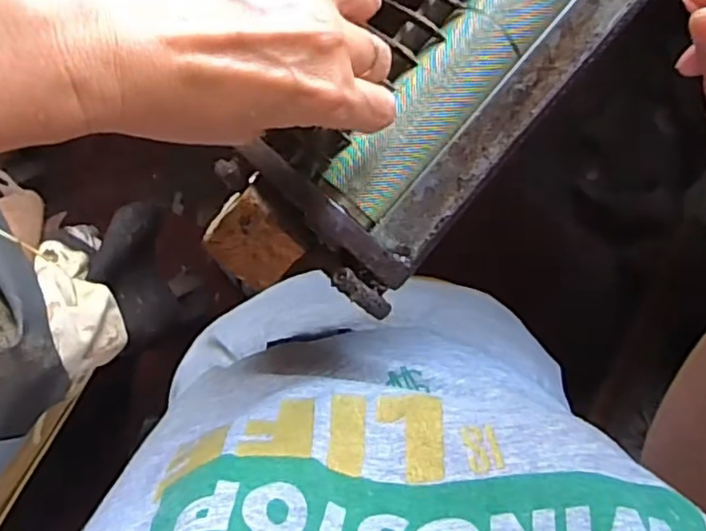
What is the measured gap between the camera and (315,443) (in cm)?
26.9

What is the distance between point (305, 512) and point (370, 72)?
17.3cm

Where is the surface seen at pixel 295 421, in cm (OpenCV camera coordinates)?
(-2.5, 6.9, 28.2)

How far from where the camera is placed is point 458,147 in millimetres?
298

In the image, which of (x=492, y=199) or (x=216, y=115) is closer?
(x=216, y=115)

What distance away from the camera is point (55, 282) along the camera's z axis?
57.9 centimetres

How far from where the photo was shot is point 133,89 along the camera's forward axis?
18.9cm

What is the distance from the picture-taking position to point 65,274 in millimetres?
618

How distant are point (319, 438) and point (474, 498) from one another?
69 mm

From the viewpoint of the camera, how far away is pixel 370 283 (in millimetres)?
305

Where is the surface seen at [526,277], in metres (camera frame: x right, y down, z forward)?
(0.353, 0.024, 1.297)

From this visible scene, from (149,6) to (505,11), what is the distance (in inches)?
6.60

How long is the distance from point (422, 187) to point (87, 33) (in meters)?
0.164

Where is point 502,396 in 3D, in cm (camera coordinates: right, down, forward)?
(7.2, 6.3, 30.7)

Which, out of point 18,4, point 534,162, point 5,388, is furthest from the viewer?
point 534,162

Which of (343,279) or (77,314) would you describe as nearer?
(343,279)

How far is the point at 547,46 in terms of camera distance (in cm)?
29.7

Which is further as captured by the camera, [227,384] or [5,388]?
[5,388]

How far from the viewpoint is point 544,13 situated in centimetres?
29.2

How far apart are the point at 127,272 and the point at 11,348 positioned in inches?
9.51

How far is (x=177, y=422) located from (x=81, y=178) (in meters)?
0.877

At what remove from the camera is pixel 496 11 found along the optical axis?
11.36 inches

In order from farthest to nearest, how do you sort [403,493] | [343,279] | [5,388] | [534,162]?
[534,162]
[5,388]
[343,279]
[403,493]
